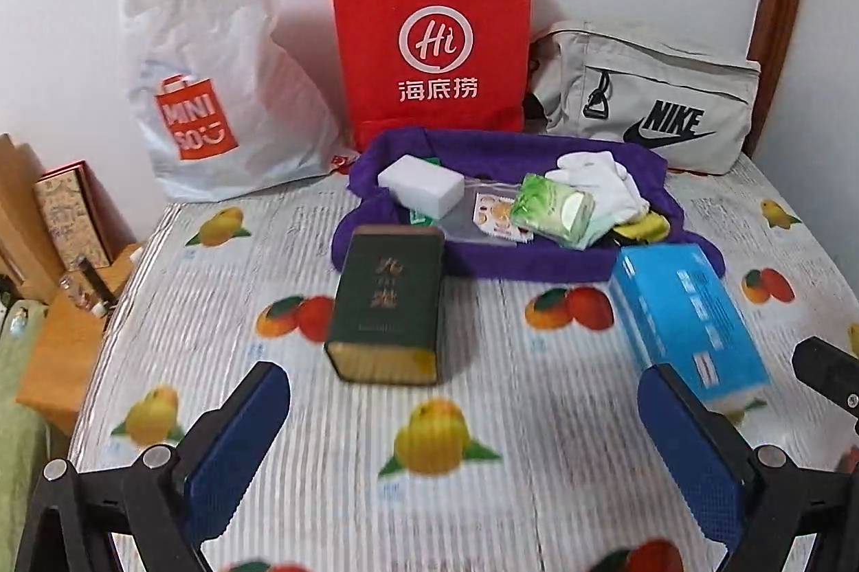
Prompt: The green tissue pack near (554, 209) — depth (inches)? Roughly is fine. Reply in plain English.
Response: Along the camera's viewing axis, the green tissue pack near (554, 209) is 16 inches out.

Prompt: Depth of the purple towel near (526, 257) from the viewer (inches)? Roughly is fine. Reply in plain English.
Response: The purple towel near (526, 257) sits 15 inches from the camera.

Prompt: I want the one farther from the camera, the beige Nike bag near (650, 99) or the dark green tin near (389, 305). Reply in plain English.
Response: Checking the beige Nike bag near (650, 99) against the dark green tin near (389, 305), the farther from the camera turns out to be the beige Nike bag.

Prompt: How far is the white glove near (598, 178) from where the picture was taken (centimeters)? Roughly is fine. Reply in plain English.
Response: The camera is separated from the white glove near (598, 178) by 42 centimeters.

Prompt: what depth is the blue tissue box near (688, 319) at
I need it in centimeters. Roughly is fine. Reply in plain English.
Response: In camera coordinates, the blue tissue box near (688, 319) has a depth of 29 centimeters.

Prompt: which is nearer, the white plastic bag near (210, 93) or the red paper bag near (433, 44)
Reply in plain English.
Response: Between the white plastic bag near (210, 93) and the red paper bag near (433, 44), the lens is nearest to the white plastic bag.

